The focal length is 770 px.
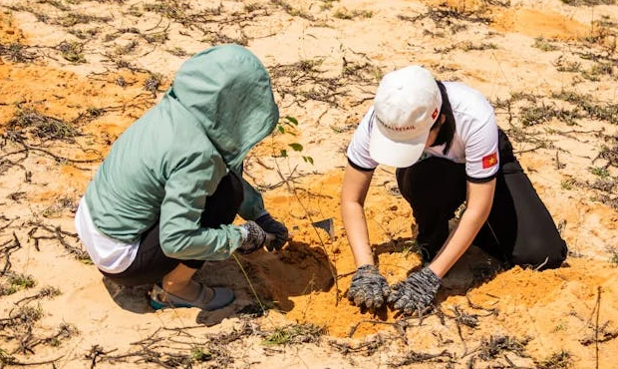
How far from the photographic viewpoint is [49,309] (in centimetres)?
304

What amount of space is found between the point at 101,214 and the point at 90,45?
2998 millimetres

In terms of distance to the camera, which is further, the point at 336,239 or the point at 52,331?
the point at 336,239

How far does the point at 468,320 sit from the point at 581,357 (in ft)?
1.44

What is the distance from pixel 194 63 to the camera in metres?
2.59

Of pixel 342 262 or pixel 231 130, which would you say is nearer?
pixel 231 130

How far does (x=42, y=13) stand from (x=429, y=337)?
14.2 ft

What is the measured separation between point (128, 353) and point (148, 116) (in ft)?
2.83

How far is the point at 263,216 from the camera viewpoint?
3287mm

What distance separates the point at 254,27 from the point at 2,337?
11.8 ft

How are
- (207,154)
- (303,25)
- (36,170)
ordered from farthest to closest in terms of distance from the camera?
1. (303,25)
2. (36,170)
3. (207,154)

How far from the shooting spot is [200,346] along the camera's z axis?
285 centimetres

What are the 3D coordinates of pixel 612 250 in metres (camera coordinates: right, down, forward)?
(1.44, 0.31, 3.59)

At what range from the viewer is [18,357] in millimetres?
2793

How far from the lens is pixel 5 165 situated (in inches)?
159

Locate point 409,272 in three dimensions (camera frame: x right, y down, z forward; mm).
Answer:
(452, 398, 3457)

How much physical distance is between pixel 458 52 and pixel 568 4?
1.73m

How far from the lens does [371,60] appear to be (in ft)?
17.9

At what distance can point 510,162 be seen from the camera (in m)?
3.43

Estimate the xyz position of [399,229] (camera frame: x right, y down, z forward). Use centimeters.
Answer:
(44, 22, 375)

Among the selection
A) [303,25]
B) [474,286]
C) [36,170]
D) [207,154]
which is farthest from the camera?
[303,25]

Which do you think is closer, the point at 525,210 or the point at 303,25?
the point at 525,210

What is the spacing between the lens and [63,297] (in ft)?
10.3
